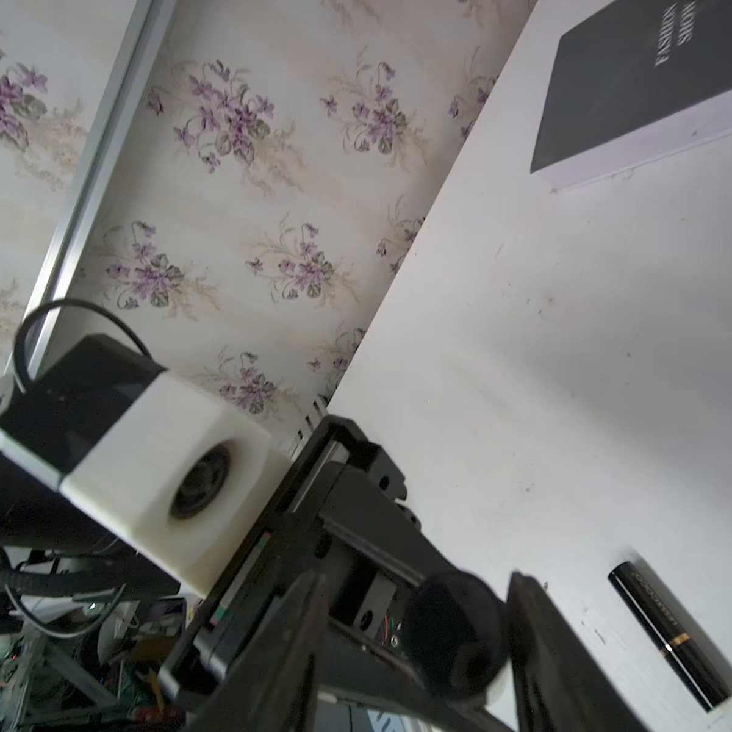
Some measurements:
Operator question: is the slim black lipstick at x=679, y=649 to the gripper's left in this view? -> no
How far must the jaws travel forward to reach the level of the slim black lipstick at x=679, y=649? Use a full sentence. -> The along-axis distance from the fingertips to the slim black lipstick at x=679, y=649 works out to 3.4 in.
